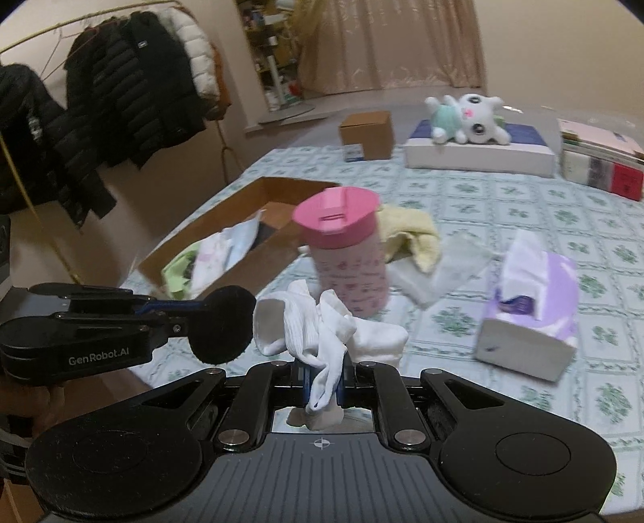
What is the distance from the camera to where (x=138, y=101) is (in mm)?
809

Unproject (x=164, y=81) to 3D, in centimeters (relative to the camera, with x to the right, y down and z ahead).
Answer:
(-59.3, -74.4, 84.1)

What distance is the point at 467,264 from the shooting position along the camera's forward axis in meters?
0.377

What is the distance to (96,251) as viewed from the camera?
47.09 inches

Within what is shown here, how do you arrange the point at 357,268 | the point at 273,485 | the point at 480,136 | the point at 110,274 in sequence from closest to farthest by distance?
1. the point at 273,485
2. the point at 357,268
3. the point at 480,136
4. the point at 110,274

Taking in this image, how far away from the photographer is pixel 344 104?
1613 millimetres

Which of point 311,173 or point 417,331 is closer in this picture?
point 417,331

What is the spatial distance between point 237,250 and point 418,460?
1.438ft

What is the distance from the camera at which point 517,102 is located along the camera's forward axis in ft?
3.330

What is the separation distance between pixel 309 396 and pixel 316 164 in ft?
2.534

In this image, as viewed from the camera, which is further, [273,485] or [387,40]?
[387,40]

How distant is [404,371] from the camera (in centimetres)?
28.5

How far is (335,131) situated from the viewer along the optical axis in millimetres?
1015

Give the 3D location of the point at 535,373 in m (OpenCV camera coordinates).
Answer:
(0.203, 0.091, 0.224)

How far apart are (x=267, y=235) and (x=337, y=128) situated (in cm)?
76.7

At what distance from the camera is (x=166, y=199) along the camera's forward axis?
1503mm

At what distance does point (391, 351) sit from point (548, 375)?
0.671ft

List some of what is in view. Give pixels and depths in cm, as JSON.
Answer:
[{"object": "pink-lidded canister", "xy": [346, 258], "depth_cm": 30.3}]
